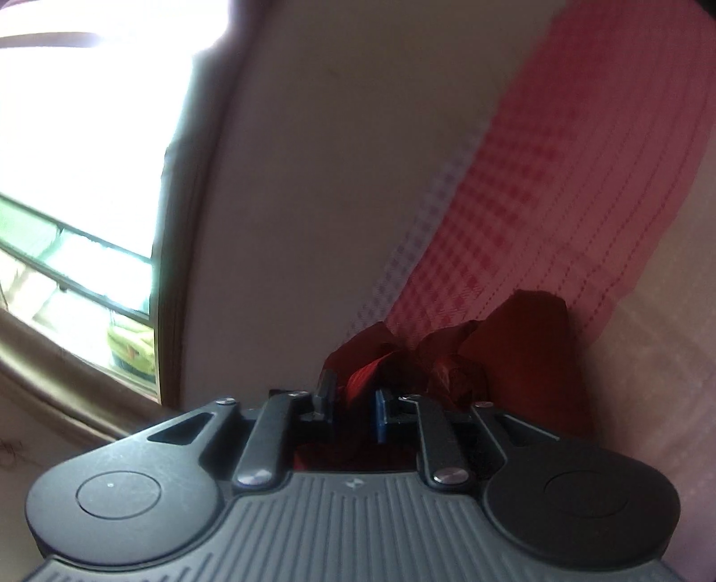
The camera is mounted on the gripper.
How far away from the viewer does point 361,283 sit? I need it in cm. 58.2cm
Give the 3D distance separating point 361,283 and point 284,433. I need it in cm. 51.3cm
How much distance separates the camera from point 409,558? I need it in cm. 3.8cm
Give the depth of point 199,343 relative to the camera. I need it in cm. 72.1cm
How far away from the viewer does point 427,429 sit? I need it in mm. 76mm
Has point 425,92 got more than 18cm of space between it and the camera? Yes
